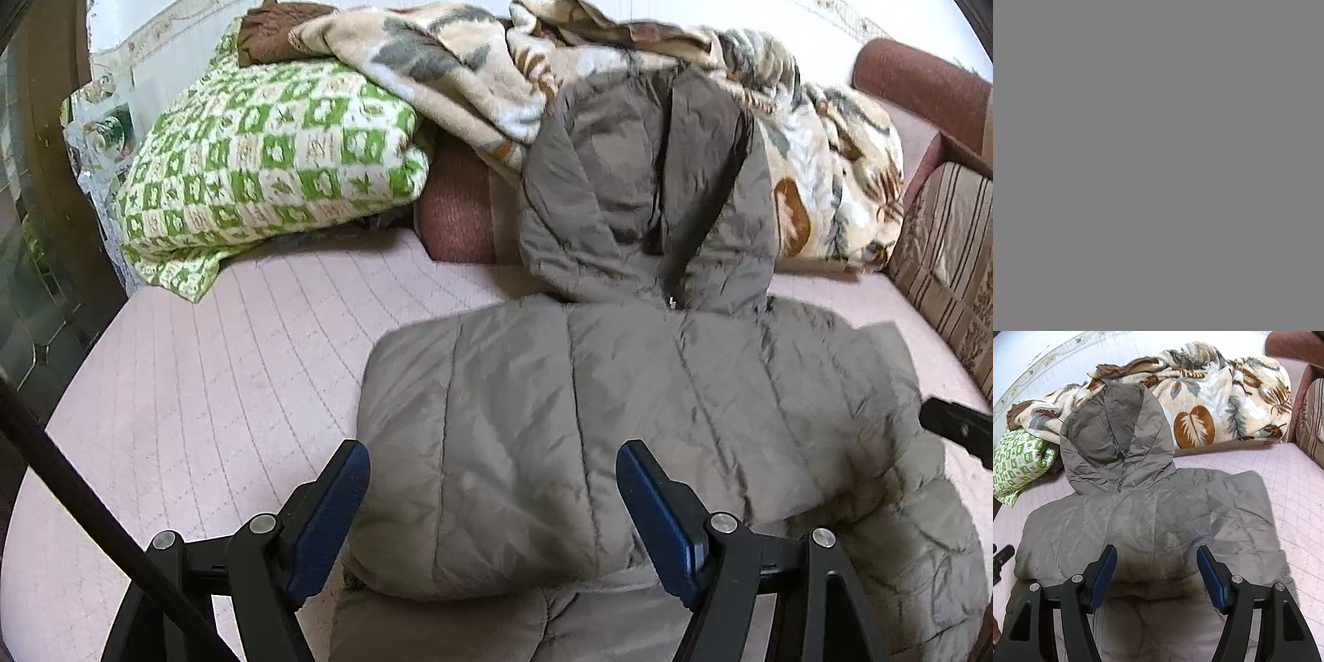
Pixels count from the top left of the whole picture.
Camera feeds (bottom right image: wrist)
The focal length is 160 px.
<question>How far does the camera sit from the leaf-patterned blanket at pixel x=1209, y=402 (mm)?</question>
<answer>It's 339 millimeters away.</answer>
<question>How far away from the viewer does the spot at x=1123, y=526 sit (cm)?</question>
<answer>21.0 centimeters.</answer>
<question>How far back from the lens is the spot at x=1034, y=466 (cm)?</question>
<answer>Depth: 36.9 centimeters.</answer>
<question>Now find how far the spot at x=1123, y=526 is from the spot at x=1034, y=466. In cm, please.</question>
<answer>It comes to 39.8 centimeters.</answer>
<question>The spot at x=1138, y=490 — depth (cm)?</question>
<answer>Roughly 25.8 centimeters from the viewpoint.</answer>
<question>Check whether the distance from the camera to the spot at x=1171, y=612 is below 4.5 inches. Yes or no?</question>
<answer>No</answer>
